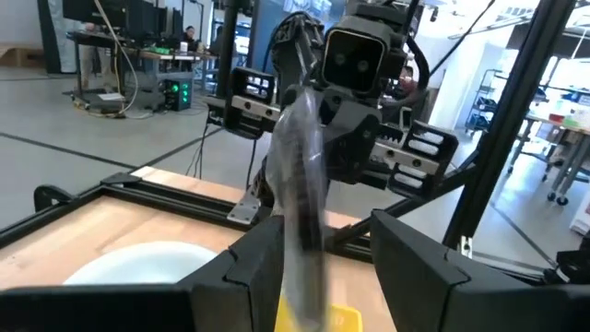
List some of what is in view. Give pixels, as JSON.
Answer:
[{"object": "wrap pack", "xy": [303, 185]}]

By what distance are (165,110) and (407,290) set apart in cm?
518.3

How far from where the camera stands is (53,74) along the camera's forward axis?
4.938 meters

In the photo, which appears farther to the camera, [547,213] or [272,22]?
[547,213]

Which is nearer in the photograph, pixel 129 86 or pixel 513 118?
pixel 513 118

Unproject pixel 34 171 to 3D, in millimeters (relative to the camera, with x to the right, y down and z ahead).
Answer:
(-2019, 13, 2268)

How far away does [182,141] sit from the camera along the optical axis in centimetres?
354.7

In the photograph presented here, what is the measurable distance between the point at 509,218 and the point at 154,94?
4.916 metres

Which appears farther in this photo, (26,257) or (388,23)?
(26,257)

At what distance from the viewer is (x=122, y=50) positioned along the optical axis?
390.3 cm

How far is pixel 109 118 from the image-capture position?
377.4cm

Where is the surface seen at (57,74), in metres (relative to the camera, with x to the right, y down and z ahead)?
(-3.962, -1.573, 4.878)

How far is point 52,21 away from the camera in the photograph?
443.1cm

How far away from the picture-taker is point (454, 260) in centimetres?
6.8

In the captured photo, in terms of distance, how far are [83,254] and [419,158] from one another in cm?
51.8

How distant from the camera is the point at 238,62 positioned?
110.7 cm

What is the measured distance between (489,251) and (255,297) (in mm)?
2820

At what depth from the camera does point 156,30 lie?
4346mm
